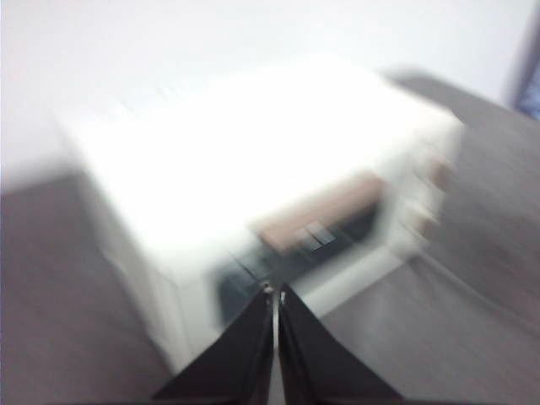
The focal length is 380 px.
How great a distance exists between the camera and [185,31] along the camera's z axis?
0.67 m

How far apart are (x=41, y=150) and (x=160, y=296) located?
1.677ft

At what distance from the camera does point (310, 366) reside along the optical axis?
7.4 cm

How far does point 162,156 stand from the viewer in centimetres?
33.7

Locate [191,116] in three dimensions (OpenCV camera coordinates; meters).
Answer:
(-0.087, -0.090, 0.396)

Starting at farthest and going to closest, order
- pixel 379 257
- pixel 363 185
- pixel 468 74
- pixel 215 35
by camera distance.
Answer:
pixel 468 74, pixel 215 35, pixel 379 257, pixel 363 185

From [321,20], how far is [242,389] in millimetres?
852

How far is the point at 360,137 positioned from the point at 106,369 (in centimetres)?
35.0

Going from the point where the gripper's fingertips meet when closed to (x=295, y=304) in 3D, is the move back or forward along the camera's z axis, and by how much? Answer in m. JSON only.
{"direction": "back", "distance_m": 0.032}

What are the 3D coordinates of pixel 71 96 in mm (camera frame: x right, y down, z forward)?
(-337, -175, 634)

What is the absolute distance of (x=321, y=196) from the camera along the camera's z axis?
0.33m

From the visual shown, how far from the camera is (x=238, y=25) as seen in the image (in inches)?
28.11

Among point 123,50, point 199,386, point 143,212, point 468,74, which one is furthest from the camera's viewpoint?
point 468,74

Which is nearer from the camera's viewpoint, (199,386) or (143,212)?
(199,386)

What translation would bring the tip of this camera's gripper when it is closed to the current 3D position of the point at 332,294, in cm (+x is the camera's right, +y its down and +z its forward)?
(7.2, 9.0, 35.5)

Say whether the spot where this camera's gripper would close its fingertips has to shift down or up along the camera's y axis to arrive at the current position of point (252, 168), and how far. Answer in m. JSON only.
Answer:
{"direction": "up", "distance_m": 0.057}

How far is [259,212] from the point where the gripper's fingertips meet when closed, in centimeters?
16.9

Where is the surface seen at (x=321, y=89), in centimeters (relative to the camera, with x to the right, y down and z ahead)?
(5.3, -13.5, 45.3)

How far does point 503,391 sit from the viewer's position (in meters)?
0.40

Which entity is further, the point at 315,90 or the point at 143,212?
the point at 315,90

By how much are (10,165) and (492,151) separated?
2.922ft

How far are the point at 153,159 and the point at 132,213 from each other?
0.07m

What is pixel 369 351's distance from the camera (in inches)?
16.83

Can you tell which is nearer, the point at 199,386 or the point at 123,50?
the point at 199,386

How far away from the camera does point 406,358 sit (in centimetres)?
42.2

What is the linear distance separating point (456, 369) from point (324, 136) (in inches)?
11.34

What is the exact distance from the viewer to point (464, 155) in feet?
2.48
